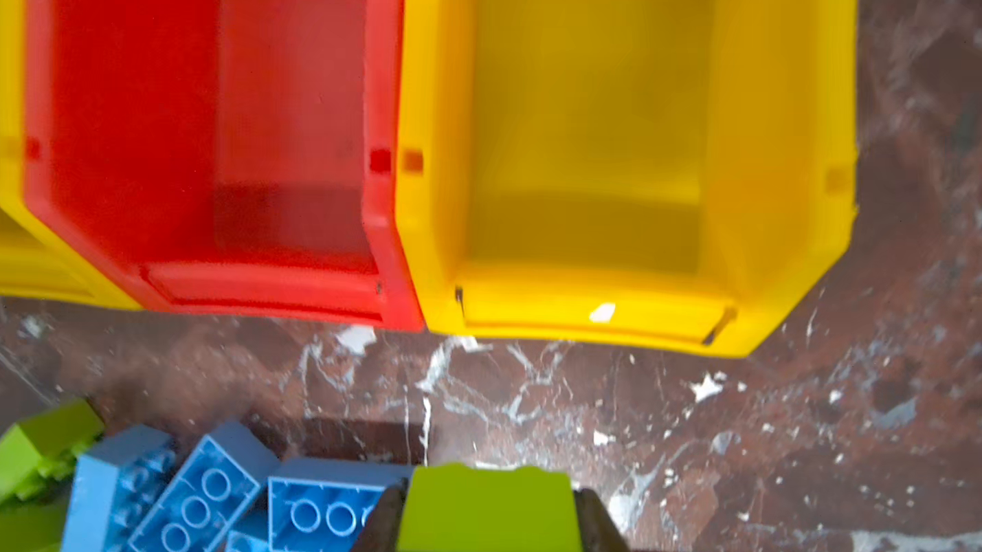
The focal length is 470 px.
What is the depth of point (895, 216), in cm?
19.1
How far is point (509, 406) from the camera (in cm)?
21.2
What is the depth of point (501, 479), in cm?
8.6
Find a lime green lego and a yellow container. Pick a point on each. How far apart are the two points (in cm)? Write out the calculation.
Lime green lego: pixel (39, 448), depth ≈ 20.8 cm
Yellow container: pixel (630, 150), depth ≈ 19.6 cm
Offset across the image ≈ 28.8 cm
Depth offset = 20.8 − 19.6 = 1.2 cm
Straight-line distance = √(offset across the image² + depth offset²) = √(28.8² + 1.2²) = 28.8 cm
